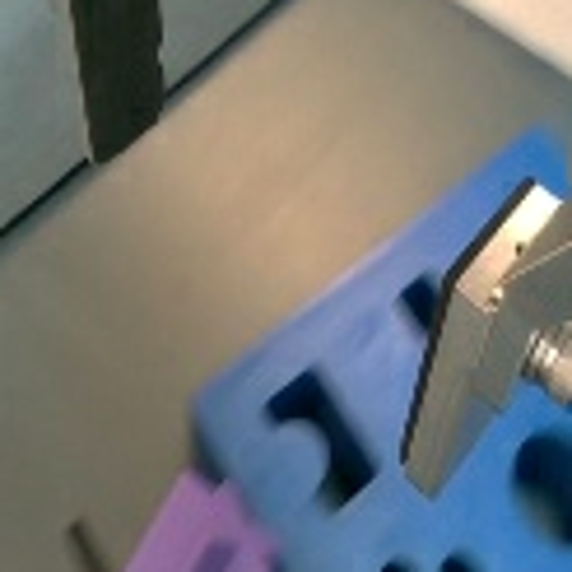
Input: What distance separates the spot at pixel (299, 299) from the camera? Answer in centimetres. Just the number.
Output: 41.7
Input: What distance separates the spot at pixel (67, 211) from the camera? Answer in centimetres. Just the number.
Output: 43.1
Input: What distance separates the spot at pixel (537, 67) from the camera? Answer in centimetres. Just the number.
Output: 51.3
Input: What distance separates the spot at pixel (430, 188) from the camera? Answer in centimetres. Just the number.
Output: 46.0
Input: What distance separates the spot at pixel (267, 281) from the camera? Answer in centimetres. Just the number.
Output: 42.1
